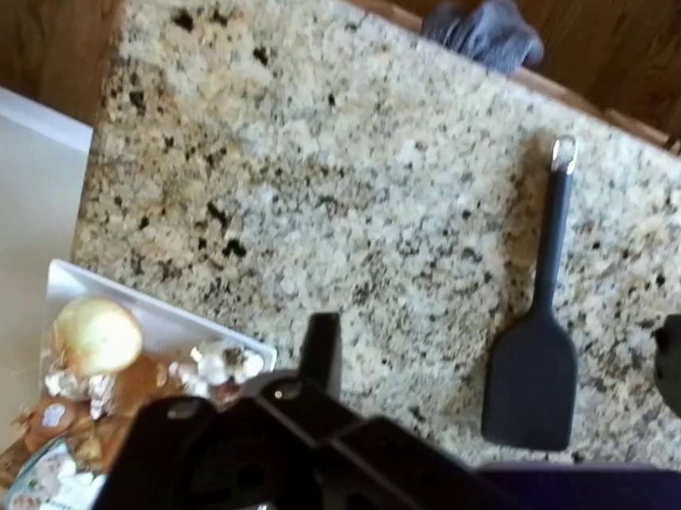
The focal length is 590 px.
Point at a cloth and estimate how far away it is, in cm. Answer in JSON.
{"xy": [489, 35], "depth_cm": 63.5}
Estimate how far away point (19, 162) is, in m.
1.332
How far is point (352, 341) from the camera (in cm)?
66.1
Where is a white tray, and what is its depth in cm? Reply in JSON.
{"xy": [157, 315], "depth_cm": 66.4}
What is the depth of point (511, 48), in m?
0.638
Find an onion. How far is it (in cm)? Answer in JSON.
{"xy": [98, 335], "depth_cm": 62.1}
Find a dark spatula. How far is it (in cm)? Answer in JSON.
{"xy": [533, 384], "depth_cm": 62.3}
